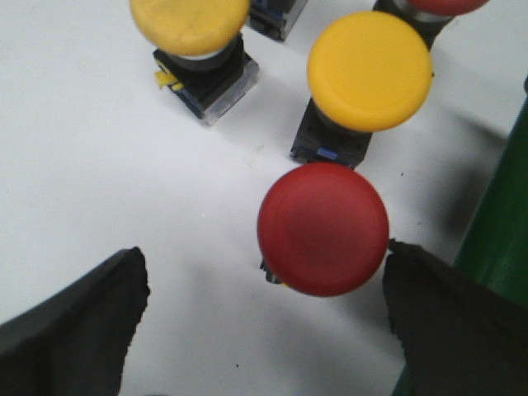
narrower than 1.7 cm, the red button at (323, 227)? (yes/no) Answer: No.
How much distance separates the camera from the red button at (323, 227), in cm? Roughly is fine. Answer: 12
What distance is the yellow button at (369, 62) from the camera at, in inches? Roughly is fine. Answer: 5
